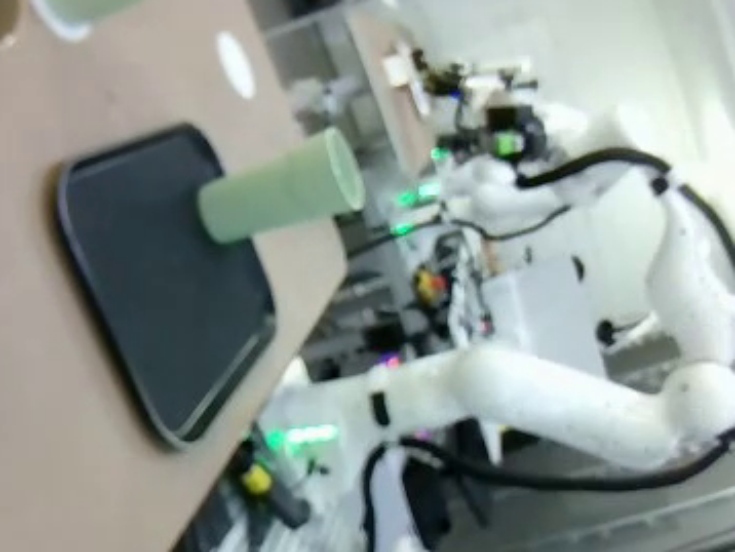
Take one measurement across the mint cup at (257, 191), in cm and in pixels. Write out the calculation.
Physical size ~ 17.6 cm
Edges: (200, 206), (357, 166)
Size in pixels = sqrt((357 - 200)**2 + (206 - 166)**2) = 162 px
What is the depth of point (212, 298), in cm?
76.6
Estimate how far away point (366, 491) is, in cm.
133.0
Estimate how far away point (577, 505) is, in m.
4.316
